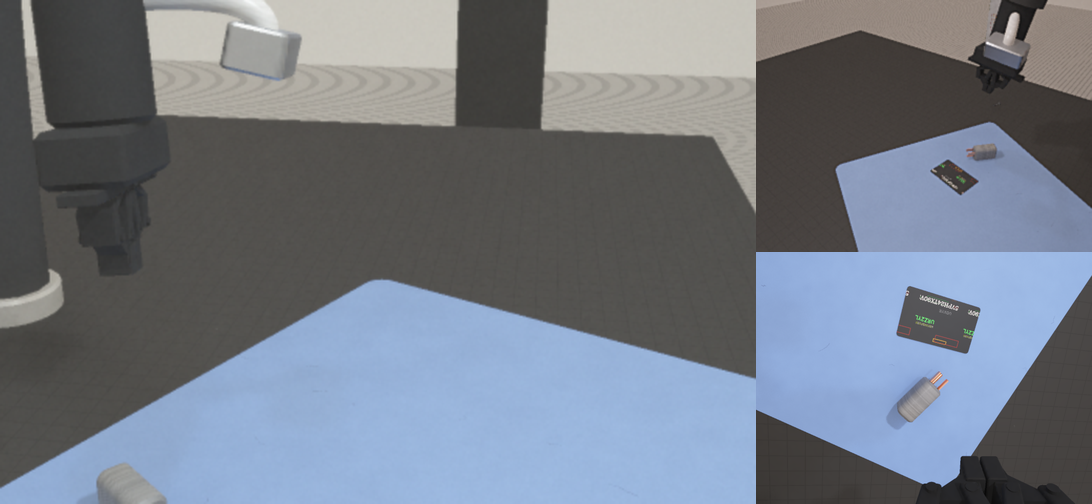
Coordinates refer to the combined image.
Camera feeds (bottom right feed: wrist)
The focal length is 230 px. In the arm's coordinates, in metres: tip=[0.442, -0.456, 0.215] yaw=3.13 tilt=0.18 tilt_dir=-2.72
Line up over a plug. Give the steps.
Plug: at (920, 397)
Spot straight below the gripper: (928, 393)
Error right in the image ≈ -0.009 m
Error up in the image ≈ -0.004 m
Image right, in the arm's axes = (cos(yaw), sin(yaw)) = (cos(3.13), sin(3.13)) = (-1.000, 0.012)
Image up, in the arm's axes = (-sin(yaw), cos(yaw)) = (-0.012, -1.000)
Move = error right × image right + error up × image up = -0.009 × (-1.000, 0.012) + (-0.004) × (-0.012, -1.000) = (0.009, 0.004) m
New position = tip + move = (0.442, -0.456) + (0.009, 0.004) = (0.451, -0.452) m
Length of the move = √(0.009² + 0.004²) = 0.010 m
Already lined up (within 0.02 m)? 0.010 < 0.02, so yes
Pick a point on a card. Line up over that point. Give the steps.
Card: at (937, 320)
Spot straight below the gripper: (928, 393)
Error right in the image ≈ 0.015 m
Error up in the image ≈ 0.075 m
Image right, in the arm's axes = (cos(yaw), sin(yaw)) = (cos(3.13), sin(3.13)) = (-1.000, 0.012)
Image up, in the arm's axes = (-sin(yaw), cos(yaw)) = (-0.012, -1.000)
Move = error right × image right + error up × image up = 0.015 × (-1.000, 0.012) + 0.075 × (-0.012, -1.000) = (-0.016, -0.075) m
New position = tip + move = (0.442, -0.456) + (-0.016, -0.075) = (0.426, -0.531) m
Length of the move = √((-0.016)² + (-0.075)²) = 0.077 m
Already lined up (within 0.02 m)? 0.077 ≥ 0.02, so no
